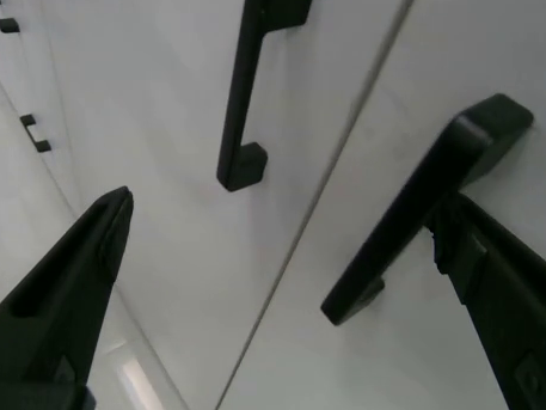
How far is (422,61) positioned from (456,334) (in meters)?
0.091

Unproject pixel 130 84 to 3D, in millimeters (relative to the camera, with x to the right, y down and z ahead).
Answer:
(-107, -90, 285)

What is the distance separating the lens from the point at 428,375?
0.153 m

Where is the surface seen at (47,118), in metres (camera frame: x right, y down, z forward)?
(-0.370, -0.140, 0.615)

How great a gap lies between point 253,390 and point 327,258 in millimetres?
182

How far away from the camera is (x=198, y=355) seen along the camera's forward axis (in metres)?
0.396

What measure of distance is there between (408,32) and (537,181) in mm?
53

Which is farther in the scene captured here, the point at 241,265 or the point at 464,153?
the point at 241,265

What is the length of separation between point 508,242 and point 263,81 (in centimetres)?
11.4

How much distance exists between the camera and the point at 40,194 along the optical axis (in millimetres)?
841

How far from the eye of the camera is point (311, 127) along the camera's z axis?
158 millimetres

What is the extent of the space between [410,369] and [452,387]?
0.018 meters

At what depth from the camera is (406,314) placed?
151 millimetres

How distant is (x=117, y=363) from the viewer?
65.3 cm

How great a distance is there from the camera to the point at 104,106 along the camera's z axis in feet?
1.168

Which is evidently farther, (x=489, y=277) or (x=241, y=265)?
(x=241, y=265)

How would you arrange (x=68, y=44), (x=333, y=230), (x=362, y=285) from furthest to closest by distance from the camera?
1. (x=68, y=44)
2. (x=333, y=230)
3. (x=362, y=285)

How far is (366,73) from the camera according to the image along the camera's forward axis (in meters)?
0.131

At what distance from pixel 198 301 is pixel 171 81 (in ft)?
0.622

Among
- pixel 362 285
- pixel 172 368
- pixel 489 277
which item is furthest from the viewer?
pixel 172 368

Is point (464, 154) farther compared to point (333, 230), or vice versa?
point (333, 230)

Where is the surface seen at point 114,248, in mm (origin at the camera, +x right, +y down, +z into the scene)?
(-45, 12, 107)

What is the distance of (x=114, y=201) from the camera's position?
0.112 meters
